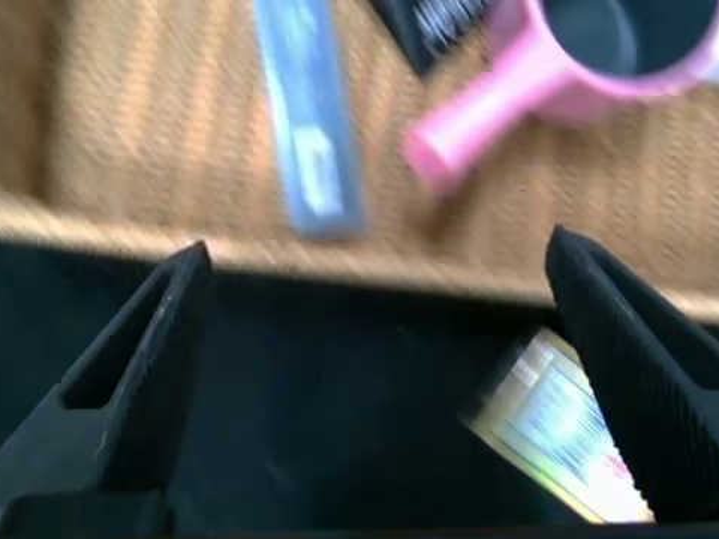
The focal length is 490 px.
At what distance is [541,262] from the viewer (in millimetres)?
251

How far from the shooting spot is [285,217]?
0.763 ft

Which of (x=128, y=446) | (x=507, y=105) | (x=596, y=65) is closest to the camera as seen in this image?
(x=128, y=446)

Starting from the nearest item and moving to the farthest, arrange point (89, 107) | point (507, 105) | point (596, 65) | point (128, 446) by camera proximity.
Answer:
point (128, 446) → point (507, 105) → point (89, 107) → point (596, 65)

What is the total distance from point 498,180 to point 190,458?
204mm

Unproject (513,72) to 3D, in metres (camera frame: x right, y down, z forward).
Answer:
(0.059, -0.076, 0.189)

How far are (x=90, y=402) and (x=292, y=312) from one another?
0.524ft

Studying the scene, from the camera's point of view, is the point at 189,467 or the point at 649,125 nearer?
the point at 189,467

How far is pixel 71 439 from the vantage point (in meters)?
0.07

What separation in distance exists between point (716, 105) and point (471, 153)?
182 mm

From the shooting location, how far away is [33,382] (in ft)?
0.72

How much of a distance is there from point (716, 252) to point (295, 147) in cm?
22.9

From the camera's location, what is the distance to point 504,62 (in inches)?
7.63

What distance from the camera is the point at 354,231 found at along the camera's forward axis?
0.737ft

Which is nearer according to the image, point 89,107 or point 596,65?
point 89,107

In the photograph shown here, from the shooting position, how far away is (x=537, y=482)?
0.818ft

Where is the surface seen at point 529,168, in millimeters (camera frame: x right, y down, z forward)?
(87, -52, 251)

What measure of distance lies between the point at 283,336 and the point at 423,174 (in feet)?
0.35

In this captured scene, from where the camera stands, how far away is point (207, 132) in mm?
230

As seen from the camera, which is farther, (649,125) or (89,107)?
(649,125)

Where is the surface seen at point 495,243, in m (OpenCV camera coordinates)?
(0.068, -0.013, 0.248)

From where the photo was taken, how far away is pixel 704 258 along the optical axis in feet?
0.86

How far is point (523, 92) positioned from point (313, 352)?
0.15m
